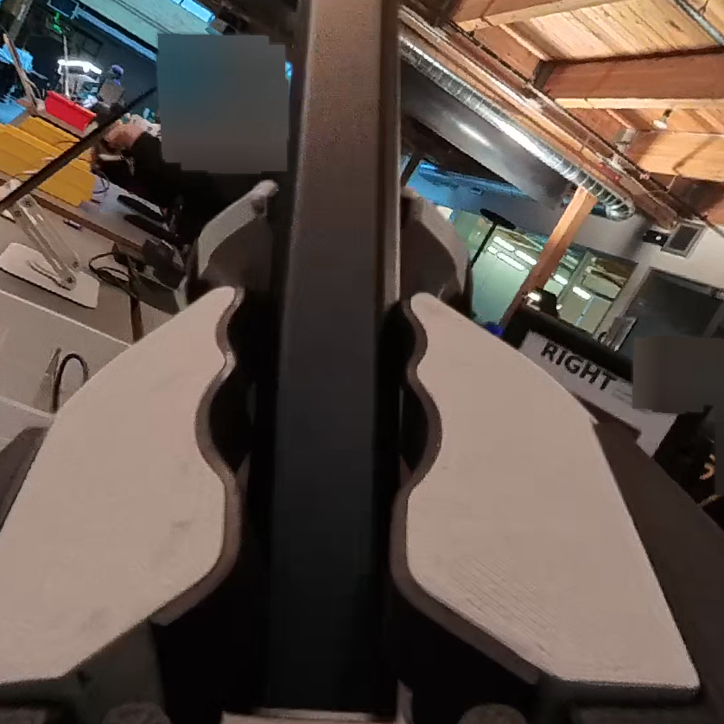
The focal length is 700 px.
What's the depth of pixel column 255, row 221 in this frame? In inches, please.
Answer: 6.4 inches
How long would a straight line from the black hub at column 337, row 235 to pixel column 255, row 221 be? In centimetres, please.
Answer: 4.2 centimetres
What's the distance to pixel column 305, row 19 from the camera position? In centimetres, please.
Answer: 14.5 centimetres
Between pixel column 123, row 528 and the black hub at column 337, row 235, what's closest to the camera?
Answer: Pixel column 123, row 528
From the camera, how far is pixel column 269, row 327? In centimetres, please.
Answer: 12.3 centimetres
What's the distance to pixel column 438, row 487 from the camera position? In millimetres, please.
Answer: 84 millimetres
